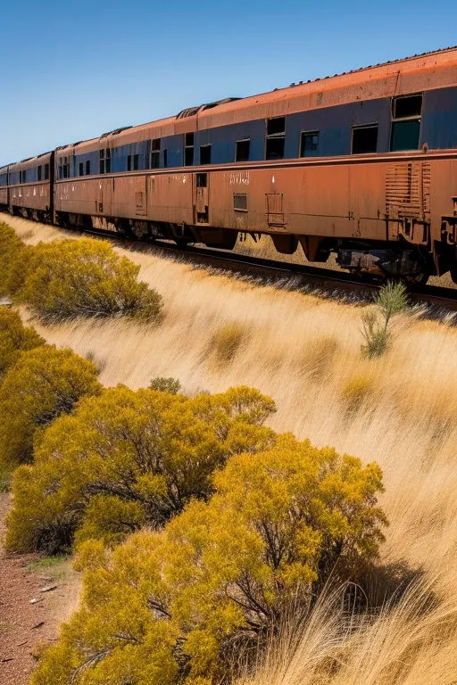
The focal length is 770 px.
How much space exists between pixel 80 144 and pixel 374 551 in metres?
26.2

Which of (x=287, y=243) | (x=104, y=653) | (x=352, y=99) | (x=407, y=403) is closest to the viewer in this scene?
(x=104, y=653)

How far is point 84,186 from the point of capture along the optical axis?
90.9ft

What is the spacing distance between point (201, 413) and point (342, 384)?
6.15ft

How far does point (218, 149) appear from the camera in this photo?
635 inches

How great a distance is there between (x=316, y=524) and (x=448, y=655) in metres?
1.12

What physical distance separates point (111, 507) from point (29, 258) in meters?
13.4

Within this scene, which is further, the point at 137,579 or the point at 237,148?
the point at 237,148

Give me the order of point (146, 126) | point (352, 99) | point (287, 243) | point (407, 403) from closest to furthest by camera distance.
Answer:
1. point (407, 403)
2. point (352, 99)
3. point (287, 243)
4. point (146, 126)

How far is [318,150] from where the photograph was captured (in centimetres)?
1250

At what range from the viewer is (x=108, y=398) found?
22.6 ft

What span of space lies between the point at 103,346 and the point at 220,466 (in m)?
6.48

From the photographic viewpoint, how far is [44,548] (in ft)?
21.8

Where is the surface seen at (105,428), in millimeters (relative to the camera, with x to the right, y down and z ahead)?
(-1064, 747, 6633)

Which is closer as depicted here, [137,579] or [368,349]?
[137,579]

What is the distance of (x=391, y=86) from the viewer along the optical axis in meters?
10.8

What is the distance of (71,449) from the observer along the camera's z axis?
21.6ft

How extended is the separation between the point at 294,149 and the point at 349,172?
1870 millimetres

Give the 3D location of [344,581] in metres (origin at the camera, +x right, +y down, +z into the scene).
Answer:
(0.71, 1.46, 4.68)

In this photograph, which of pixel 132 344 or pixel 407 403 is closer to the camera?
pixel 407 403

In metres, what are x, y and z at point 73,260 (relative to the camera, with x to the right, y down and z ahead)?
(-3.09, -1.63, 15.26)

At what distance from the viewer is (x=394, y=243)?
1148cm

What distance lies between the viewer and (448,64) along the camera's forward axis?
9.66 meters
